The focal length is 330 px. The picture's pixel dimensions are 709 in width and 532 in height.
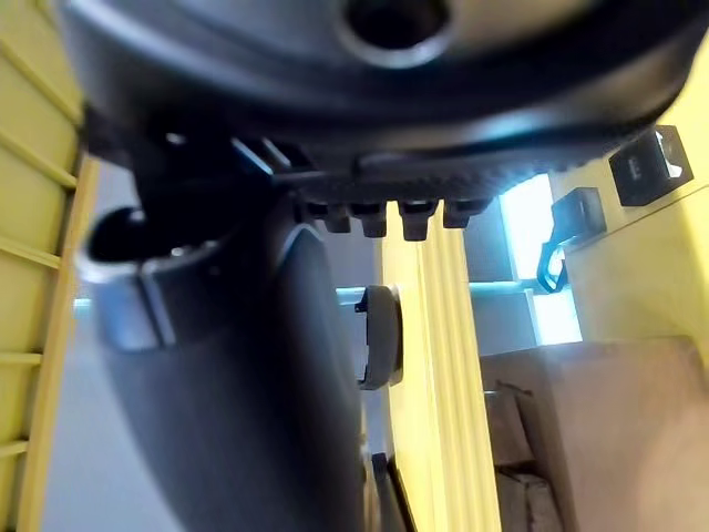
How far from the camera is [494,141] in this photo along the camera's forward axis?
2.21 inches

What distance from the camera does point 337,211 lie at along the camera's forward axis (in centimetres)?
10.2

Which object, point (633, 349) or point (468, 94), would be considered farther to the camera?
point (633, 349)

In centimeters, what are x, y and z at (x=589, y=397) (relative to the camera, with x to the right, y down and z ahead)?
(33.2, 18.0, 48.5)

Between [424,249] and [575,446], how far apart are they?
1.302 ft

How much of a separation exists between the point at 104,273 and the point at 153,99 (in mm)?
28

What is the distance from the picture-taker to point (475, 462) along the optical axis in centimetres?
25.7

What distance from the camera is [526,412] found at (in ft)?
1.650

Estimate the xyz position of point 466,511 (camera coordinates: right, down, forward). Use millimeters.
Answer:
(79, 178, 250)

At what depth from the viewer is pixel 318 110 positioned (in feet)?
0.169

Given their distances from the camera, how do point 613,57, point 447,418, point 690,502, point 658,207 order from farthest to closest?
1. point 658,207
2. point 690,502
3. point 447,418
4. point 613,57

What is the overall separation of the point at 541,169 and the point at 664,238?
767 millimetres

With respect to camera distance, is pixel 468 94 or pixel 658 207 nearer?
pixel 468 94

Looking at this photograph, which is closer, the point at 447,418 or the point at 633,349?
the point at 447,418

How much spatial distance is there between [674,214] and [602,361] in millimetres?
329

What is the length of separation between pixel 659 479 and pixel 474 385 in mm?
442

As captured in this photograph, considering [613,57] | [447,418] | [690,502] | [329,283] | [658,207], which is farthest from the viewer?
[658,207]

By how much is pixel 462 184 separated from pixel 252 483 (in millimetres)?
71

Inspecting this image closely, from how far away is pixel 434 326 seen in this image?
27.8 centimetres

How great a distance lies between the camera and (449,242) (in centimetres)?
29.3

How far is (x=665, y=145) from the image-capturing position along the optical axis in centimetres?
57.6

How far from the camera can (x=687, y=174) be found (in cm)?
56.1

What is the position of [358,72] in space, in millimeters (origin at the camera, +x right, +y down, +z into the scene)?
(0, -29, 49)
